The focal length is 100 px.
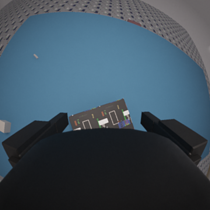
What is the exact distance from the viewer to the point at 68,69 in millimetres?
285

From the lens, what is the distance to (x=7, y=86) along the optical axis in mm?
222

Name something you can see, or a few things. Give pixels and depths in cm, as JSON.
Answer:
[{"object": "block", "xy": [4, 126], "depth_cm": 17.5}]

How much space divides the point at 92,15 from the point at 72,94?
0.466 m

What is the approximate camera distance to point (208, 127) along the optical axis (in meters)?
0.468

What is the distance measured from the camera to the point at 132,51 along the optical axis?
1.185 ft

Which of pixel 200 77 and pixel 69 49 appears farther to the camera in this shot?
pixel 200 77

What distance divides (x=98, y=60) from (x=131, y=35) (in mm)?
258

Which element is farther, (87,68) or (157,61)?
(157,61)

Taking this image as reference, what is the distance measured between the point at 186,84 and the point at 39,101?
2.376ft

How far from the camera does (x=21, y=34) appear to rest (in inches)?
10.20

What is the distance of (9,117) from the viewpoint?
21.0cm

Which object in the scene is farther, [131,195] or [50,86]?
[50,86]

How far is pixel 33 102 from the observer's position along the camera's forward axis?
24.3cm

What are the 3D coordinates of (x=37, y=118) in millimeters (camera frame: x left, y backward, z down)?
(201, -239, 40)

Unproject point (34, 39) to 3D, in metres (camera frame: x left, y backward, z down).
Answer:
(0.305, -0.273, -0.286)

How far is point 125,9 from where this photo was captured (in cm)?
150.3

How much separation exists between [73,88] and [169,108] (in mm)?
390
